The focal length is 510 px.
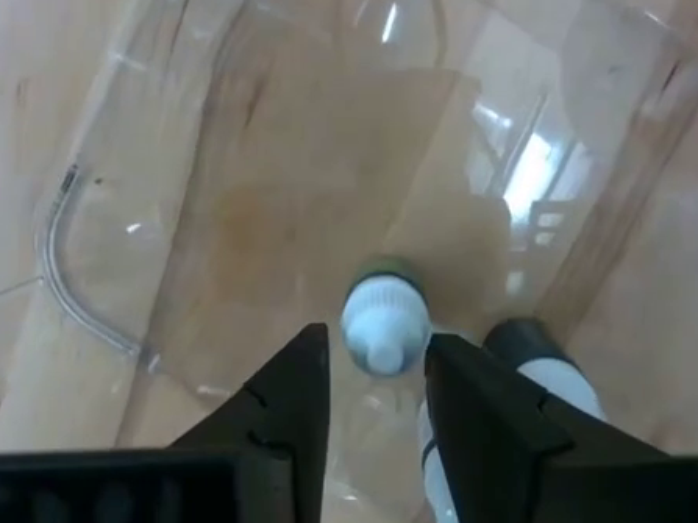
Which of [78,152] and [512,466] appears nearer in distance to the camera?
[512,466]

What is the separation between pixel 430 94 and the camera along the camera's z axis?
12.2cm

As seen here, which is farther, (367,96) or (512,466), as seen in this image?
(367,96)

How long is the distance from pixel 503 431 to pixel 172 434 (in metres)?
0.112

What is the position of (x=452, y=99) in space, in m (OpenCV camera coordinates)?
(0.025, -0.039, 0.122)

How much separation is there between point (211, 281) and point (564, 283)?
0.304 feet

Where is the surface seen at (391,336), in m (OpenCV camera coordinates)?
(0.008, 0.015, 0.100)

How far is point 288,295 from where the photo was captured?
0.446 feet

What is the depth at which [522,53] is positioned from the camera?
119 mm

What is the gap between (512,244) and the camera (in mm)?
129

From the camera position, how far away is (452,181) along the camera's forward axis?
12.6 cm

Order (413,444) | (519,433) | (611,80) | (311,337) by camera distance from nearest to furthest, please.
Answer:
(519,433) → (311,337) → (611,80) → (413,444)

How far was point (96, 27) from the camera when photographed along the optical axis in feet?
0.406

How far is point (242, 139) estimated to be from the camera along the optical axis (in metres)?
0.128

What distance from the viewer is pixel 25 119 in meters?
0.130

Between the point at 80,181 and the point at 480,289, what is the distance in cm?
11.0

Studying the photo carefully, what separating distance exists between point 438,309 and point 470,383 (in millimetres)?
54

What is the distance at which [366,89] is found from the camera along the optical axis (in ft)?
0.403

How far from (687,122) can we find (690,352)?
58mm

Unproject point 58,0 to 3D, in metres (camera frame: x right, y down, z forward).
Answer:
(-0.072, -0.065, 0.123)

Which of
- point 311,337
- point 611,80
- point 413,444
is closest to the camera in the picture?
point 311,337

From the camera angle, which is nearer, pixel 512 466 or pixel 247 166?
pixel 512 466

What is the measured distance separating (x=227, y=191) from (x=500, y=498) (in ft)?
0.312
